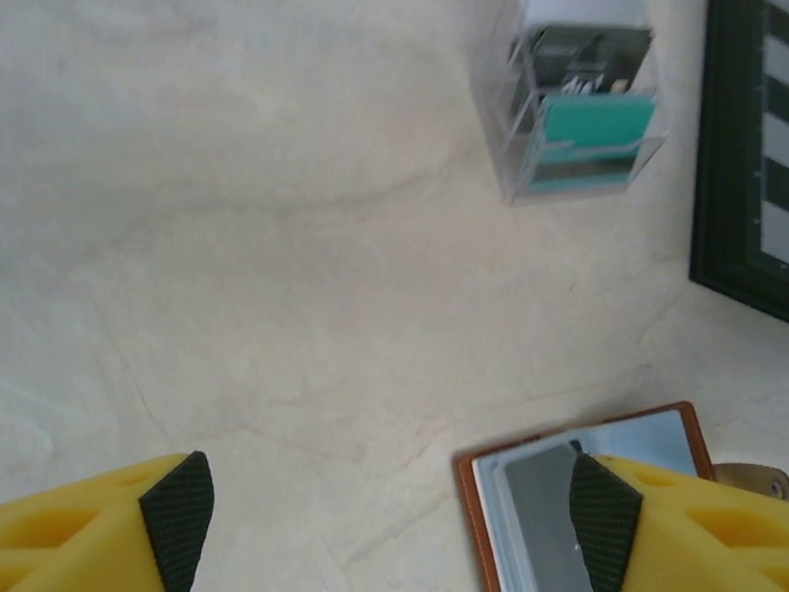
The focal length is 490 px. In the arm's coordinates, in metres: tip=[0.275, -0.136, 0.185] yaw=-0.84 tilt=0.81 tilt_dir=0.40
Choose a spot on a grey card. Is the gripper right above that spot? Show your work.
Grey card: pixel (543, 506)
Where the gripper would land: (281, 460)
Error right in the image ≈ 0.141 m
Error up in the image ≈ -0.026 m
Image right, in the arm's axes = (cos(yaw), sin(yaw)) = (cos(-0.84), sin(-0.84)) = (0.667, -0.745)
Image up, in the arm's axes = (-sin(yaw), cos(yaw)) = (0.745, 0.667)
Move = error right × image right + error up × image up = 0.141 × (0.667, -0.745) + (-0.026) × (0.745, 0.667) = (0.075, -0.122) m
New position = tip + move = (0.275, -0.136) + (0.075, -0.122) = (0.350, -0.258) m
Distance to move = √(0.075² + (-0.122)²) = 0.143 m
Lined up (within 0.02 m)? 0.143 ≥ 0.02, so no
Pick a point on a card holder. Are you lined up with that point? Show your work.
Card holder: pixel (584, 128)
Where the gripper would land: (281, 460)
Error right in the image ≈ 0.168 m
Error up in the image ≈ 0.195 m
Image right, in the arm's axes = (cos(yaw), sin(yaw)) = (cos(-0.84), sin(-0.84)) = (0.667, -0.745)
Image up, in the arm's axes = (-sin(yaw), cos(yaw)) = (0.745, 0.667)
Move = error right × image right + error up × image up = 0.168 × (0.667, -0.745) + 0.195 × (0.745, 0.667) = (0.257, 0.005) m
New position = tip + move = (0.275, -0.136) + (0.257, 0.005) = (0.532, -0.131) m
Distance to move = √(0.257² + 0.005²) = 0.257 m
Lined up (within 0.02 m)? 0.257 ≥ 0.02, so no
